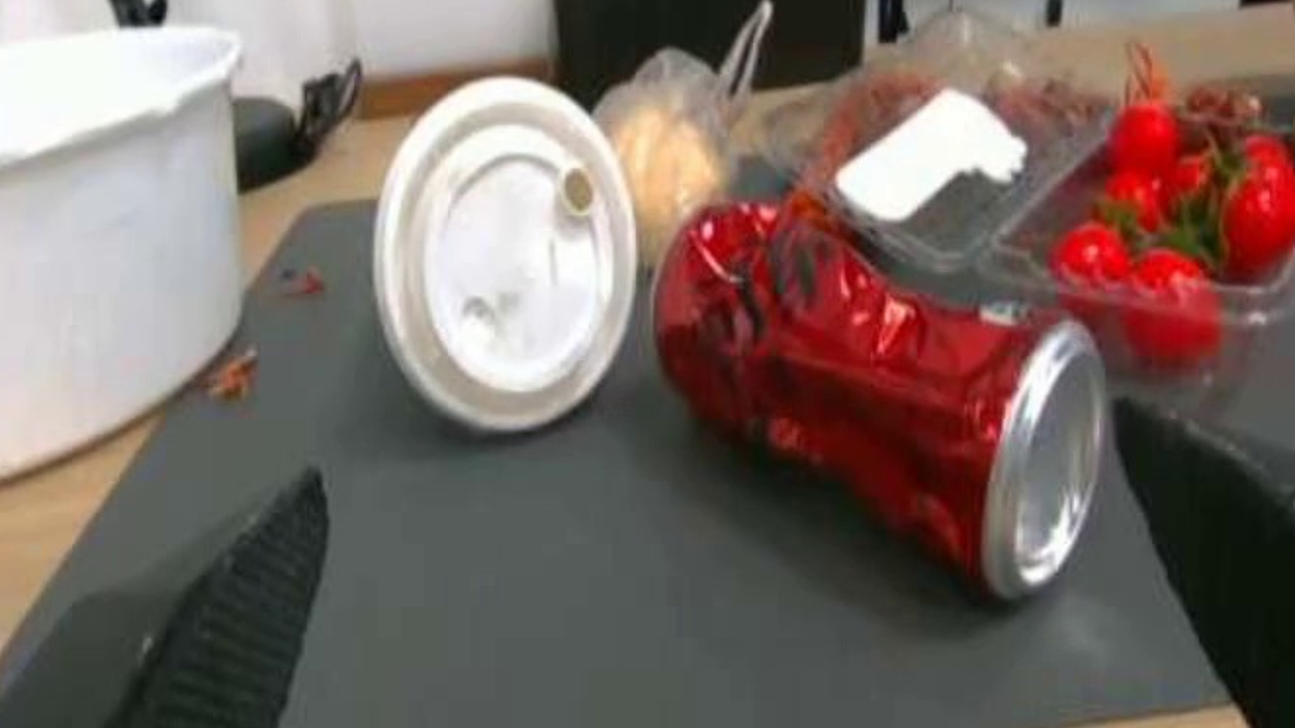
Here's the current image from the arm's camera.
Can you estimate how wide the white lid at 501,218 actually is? Measured across, the white lid at 501,218 comes to 8.7 centimeters.
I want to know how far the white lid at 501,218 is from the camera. Along the camera's viewing axis, the white lid at 501,218 is 31.4 centimeters out.
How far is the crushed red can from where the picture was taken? The crushed red can appears at a camera distance of 22.9 centimeters.
